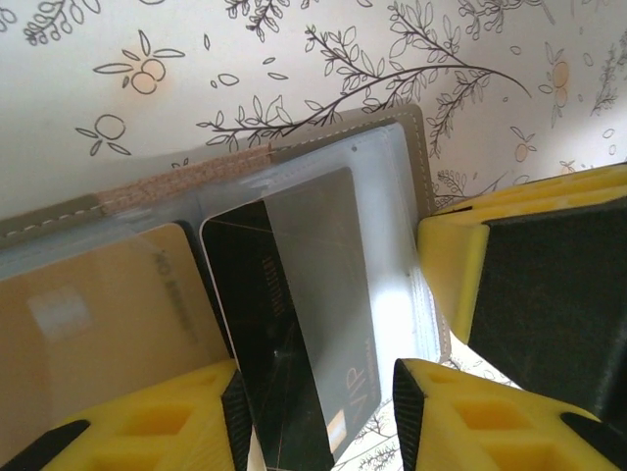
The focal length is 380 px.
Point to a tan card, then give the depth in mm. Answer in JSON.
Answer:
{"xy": [89, 325], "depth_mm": 81}

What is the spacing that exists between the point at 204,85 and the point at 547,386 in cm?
11.4

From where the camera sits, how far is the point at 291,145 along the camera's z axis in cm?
11.0

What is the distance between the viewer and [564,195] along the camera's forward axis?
0.337 ft

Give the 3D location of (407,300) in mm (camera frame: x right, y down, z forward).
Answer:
(32, 23, 134)

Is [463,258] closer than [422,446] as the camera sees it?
No

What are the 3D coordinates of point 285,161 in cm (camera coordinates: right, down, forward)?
(-0.9, -2.1, 10.7)

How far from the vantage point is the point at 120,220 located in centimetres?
8.8

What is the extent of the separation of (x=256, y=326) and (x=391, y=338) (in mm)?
58

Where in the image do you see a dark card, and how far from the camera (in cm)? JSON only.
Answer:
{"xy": [295, 325], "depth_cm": 10.2}

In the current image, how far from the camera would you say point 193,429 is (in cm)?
6.0

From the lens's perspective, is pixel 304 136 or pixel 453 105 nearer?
pixel 304 136

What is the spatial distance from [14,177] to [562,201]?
0.418 ft

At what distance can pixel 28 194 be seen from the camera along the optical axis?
0.08 meters

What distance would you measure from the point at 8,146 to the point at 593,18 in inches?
9.16

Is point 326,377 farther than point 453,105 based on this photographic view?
No

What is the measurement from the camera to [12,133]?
77mm

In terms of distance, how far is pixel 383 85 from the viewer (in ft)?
0.40

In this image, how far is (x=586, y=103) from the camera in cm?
18.7
